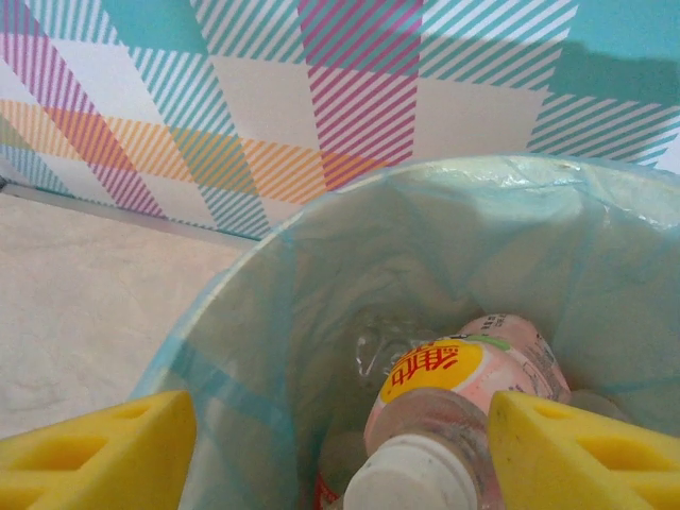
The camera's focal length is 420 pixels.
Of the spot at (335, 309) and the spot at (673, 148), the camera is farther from the spot at (673, 148).
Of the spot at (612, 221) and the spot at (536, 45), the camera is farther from the spot at (536, 45).
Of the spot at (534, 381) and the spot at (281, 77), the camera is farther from the spot at (281, 77).
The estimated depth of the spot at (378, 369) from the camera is 24.0 centimetres.
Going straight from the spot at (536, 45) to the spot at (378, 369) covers 22.1 centimetres.
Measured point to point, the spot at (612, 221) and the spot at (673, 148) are 15.7 centimetres apart.
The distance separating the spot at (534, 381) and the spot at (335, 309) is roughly 10.2 centimetres.
